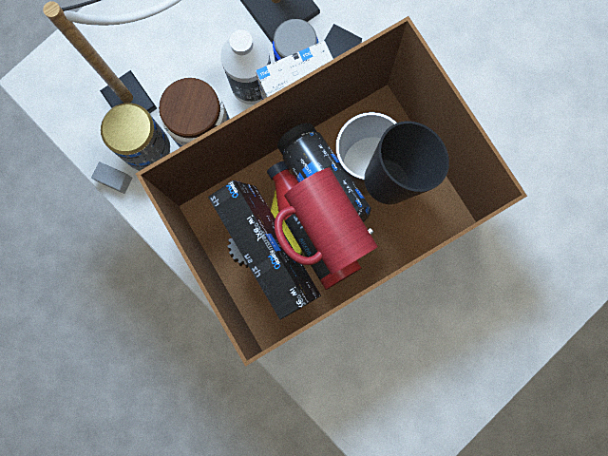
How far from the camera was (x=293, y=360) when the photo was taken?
94.3 centimetres

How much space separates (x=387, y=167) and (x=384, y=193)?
0.203ft

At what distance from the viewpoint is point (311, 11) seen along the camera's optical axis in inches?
39.44

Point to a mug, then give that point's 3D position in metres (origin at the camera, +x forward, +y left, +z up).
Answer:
(325, 222), at (0.760, -0.025, 0.006)

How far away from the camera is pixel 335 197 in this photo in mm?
766

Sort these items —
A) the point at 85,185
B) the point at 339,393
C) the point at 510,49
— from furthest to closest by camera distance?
the point at 85,185, the point at 510,49, the point at 339,393

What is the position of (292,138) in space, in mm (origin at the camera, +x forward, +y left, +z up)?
(857, 16, 120)

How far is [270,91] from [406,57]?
19.0 cm

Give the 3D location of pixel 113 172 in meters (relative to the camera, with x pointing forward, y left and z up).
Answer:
(0.958, 0.283, 0.083)

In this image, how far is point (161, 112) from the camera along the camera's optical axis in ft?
2.804

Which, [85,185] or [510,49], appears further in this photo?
[85,185]

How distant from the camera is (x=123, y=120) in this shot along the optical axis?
884 millimetres

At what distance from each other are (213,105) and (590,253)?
0.591 m

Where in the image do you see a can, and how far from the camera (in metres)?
(134, 135), 0.881 metres

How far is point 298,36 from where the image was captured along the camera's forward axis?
880 mm

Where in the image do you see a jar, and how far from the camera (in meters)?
[190, 109], 0.854 meters

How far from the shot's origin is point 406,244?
37.84 inches

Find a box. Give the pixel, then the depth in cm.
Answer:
(263, 248), 76.3 cm

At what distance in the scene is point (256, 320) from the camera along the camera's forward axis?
94.9cm

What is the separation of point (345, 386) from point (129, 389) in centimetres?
107.3

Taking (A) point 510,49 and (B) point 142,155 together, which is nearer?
(B) point 142,155
